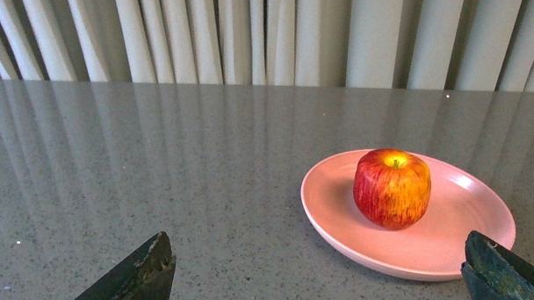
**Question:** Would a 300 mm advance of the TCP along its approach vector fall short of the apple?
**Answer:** no

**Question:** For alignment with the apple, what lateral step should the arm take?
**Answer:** right by 86 mm

